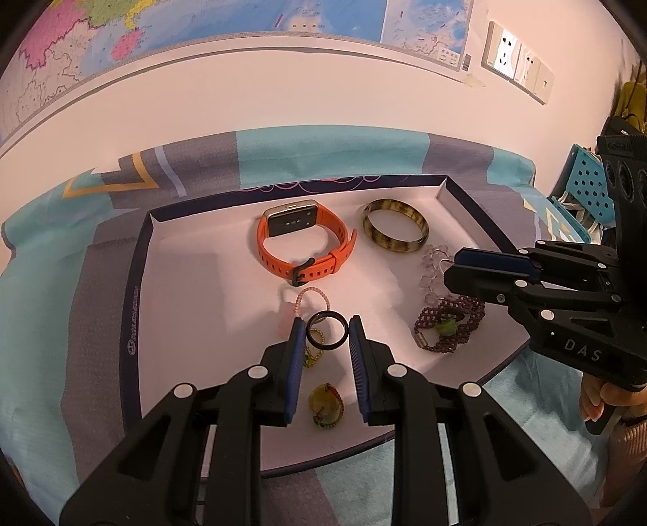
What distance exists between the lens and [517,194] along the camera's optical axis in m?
0.316

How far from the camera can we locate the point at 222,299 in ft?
0.494

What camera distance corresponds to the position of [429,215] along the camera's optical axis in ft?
0.773

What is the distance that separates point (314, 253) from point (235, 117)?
17.8 cm

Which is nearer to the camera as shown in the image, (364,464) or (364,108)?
(364,464)

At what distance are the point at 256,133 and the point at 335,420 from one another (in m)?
0.265

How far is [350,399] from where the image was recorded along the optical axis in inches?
4.76

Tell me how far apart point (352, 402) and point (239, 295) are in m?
0.096

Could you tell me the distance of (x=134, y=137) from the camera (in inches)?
7.43

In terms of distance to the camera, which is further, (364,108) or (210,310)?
(364,108)

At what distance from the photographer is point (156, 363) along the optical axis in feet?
0.359

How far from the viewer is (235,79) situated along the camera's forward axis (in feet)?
0.631

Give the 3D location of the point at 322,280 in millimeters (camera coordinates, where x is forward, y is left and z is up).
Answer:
(170, 2, -13)

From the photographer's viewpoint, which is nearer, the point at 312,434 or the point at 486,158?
the point at 312,434

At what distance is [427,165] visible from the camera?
0.328 m

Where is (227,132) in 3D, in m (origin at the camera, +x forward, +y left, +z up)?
(0.229, 0.106, 0.140)

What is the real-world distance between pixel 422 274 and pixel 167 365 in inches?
7.38
